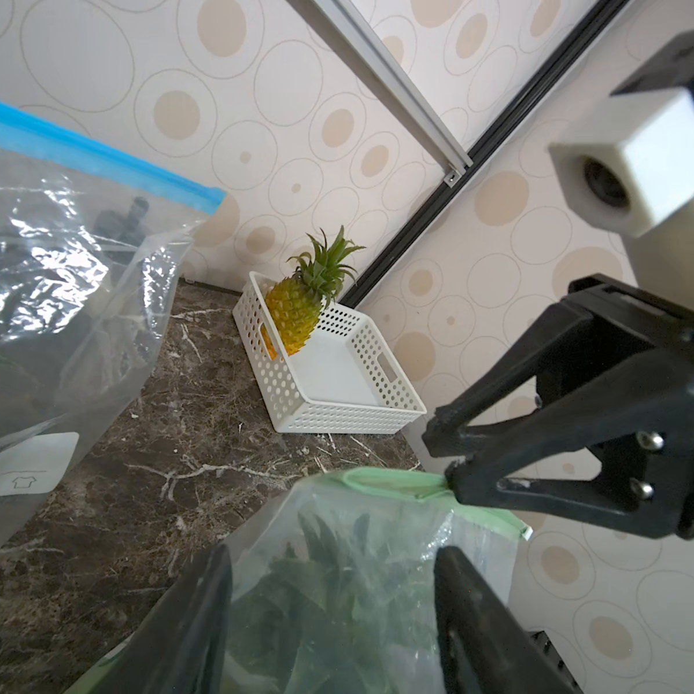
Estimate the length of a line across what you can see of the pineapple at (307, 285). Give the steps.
Physical size ~ 7.3 cm
Endpoints: (292, 274), (331, 301)
Size in the image = sqrt((331 - 292)**2 + (301 - 274)**2) = 47 px
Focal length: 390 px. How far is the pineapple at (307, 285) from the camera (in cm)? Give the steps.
Depth = focal length * physical size / size in the image = 390 * 7.3 / 47 = 60.6 cm
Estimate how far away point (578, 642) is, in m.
0.652
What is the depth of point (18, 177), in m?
0.123
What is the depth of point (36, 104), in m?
0.429
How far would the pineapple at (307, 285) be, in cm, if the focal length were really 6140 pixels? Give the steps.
Depth = focal length * physical size / size in the image = 6140 * 7.3 / 47 = 953.7 cm
